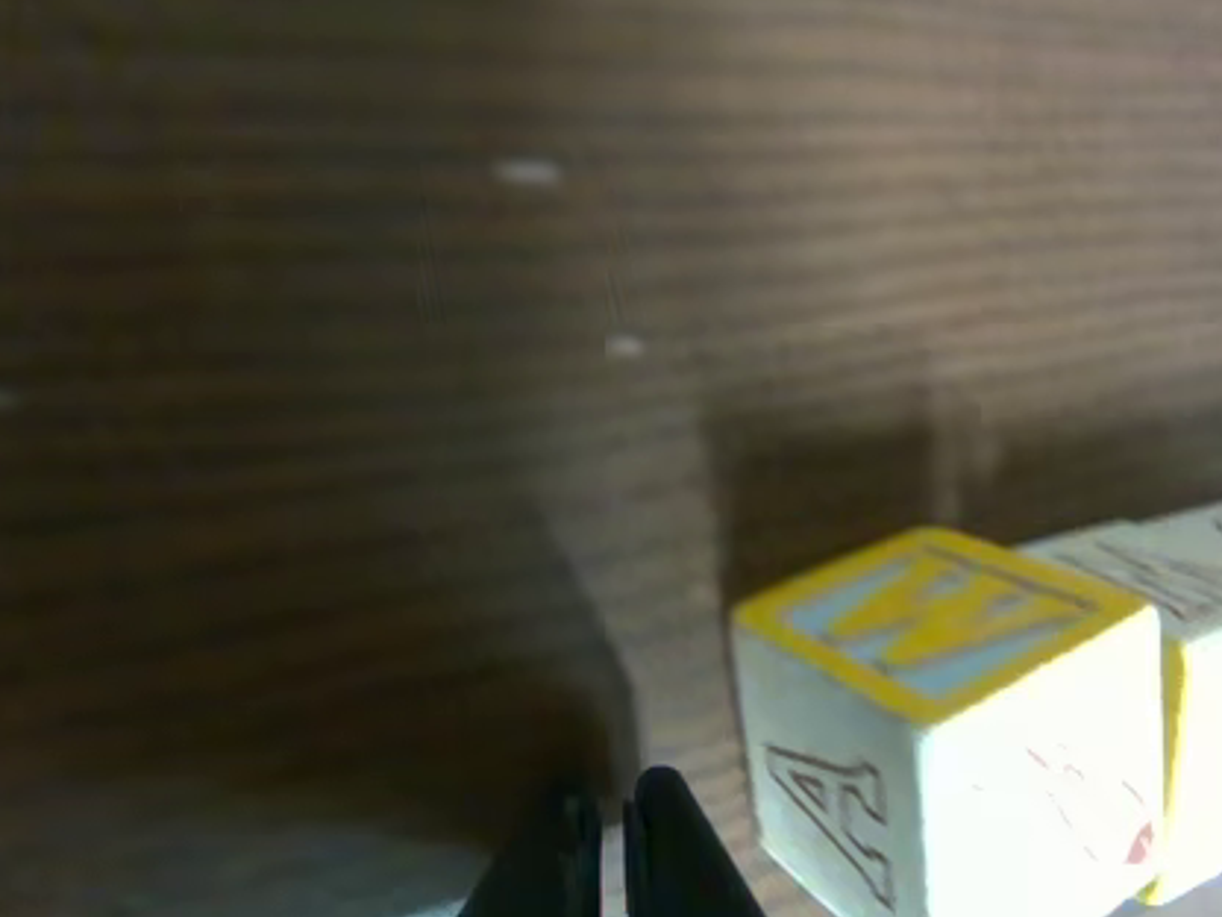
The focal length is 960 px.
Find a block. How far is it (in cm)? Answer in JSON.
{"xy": [947, 665], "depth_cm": 8.6}
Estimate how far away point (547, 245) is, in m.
0.085
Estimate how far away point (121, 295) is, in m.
0.070
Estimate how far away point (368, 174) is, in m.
0.076
